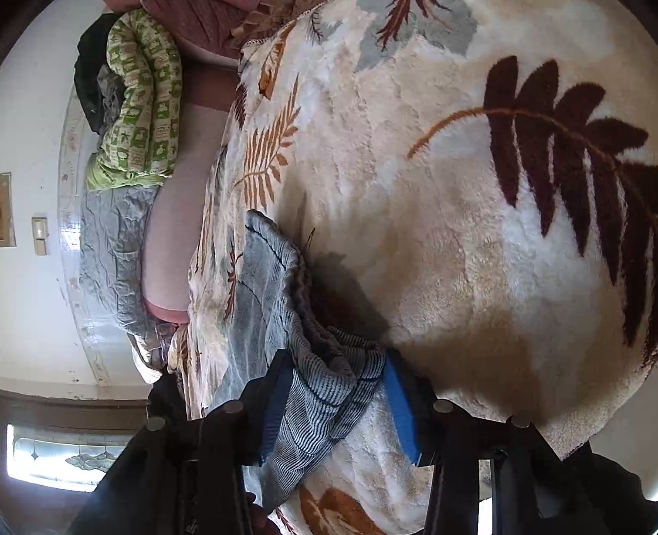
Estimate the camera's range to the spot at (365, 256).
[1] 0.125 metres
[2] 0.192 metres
1
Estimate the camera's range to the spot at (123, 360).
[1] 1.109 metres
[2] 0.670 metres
1
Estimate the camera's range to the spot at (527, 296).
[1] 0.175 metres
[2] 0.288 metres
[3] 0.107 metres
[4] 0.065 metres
4
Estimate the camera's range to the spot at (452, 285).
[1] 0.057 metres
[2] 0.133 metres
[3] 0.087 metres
3
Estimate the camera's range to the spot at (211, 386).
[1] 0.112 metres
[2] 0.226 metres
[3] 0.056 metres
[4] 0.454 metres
4
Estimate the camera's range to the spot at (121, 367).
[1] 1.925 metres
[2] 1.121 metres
2
